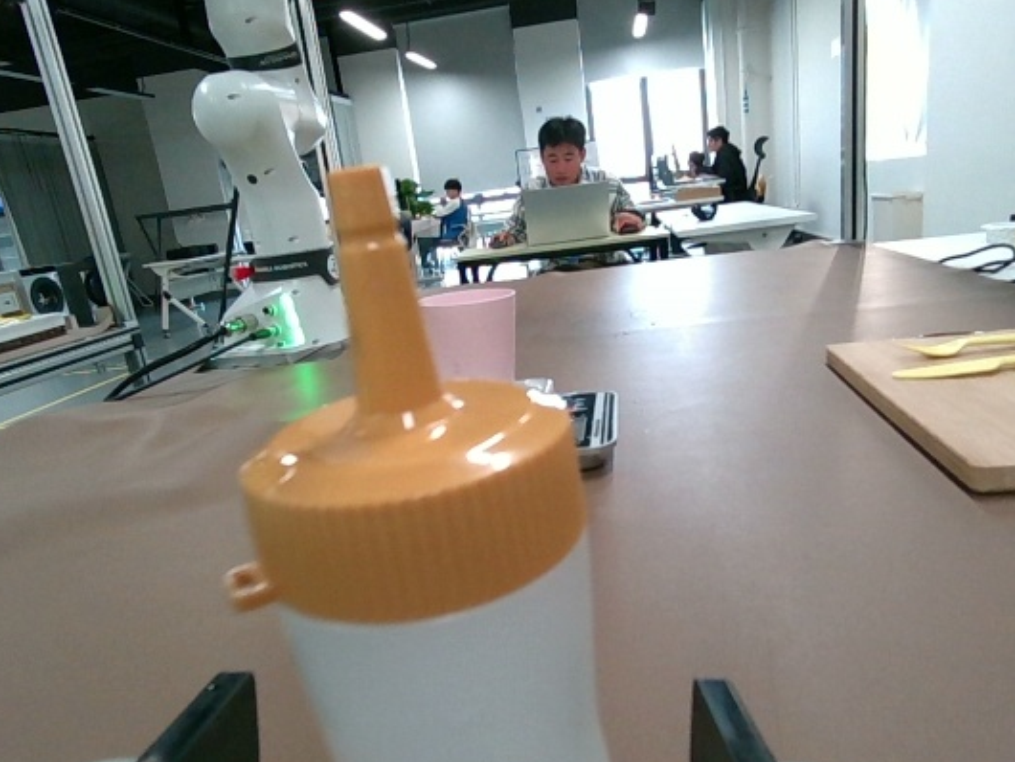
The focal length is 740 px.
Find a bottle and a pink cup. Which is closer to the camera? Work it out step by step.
Bottle: pixel (416, 510), depth: about 9.4 cm
Pink cup: pixel (472, 322), depth: about 53.3 cm
Depths: 9.4 < 53.3
Closer: bottle
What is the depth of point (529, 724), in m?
0.11
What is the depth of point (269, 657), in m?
0.34
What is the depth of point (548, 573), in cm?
10.5
